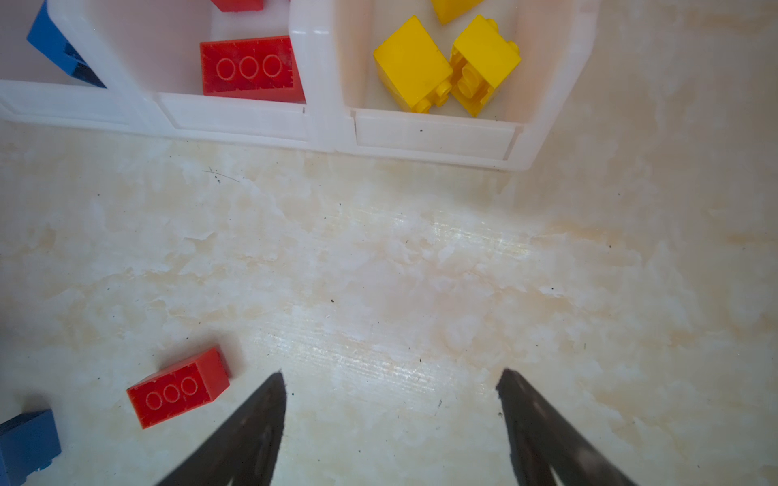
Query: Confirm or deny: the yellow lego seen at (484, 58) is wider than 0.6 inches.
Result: yes
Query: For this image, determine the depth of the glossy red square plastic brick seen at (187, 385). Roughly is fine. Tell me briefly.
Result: Looks like 8 inches.
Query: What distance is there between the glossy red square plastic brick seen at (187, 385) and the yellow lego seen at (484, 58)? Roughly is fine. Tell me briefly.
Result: My estimate is 11 inches.
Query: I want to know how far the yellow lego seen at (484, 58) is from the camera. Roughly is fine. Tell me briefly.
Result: About 6 inches from the camera.
